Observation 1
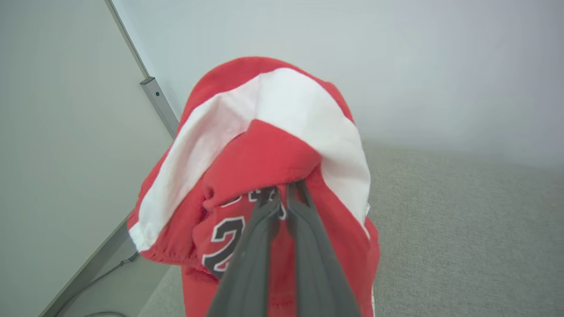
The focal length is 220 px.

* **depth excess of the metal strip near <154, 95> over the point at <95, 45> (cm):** 15.0
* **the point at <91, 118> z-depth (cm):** 50.8
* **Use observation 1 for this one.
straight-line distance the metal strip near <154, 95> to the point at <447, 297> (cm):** 75.7
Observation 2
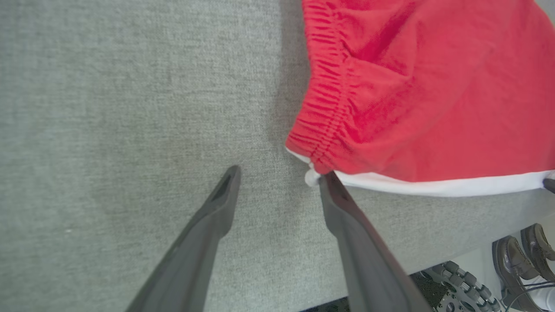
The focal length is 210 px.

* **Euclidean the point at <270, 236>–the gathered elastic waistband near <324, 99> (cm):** 6.7
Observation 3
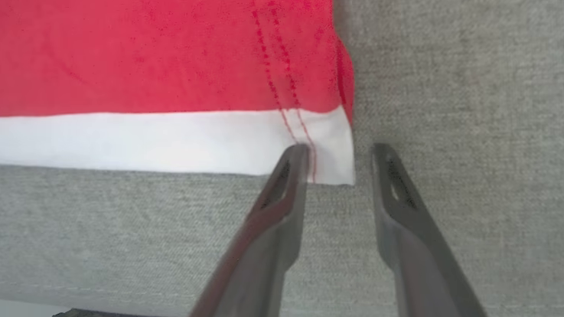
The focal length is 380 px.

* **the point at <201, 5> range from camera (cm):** 9.5
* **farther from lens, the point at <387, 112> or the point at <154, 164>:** point at <154, 164>
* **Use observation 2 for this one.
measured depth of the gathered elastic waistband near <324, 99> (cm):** 8.3
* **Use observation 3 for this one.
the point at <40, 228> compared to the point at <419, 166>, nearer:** point at <419, 166>
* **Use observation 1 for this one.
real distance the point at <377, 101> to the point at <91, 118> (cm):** 66.8
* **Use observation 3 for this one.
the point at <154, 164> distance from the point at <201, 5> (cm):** 5.0
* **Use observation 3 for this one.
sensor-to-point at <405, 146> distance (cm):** 9.2
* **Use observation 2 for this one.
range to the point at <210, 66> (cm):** 8.8
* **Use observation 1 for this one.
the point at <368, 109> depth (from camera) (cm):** 48.0
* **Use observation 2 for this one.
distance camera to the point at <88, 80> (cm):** 7.7
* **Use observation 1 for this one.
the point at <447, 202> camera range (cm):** 24.4
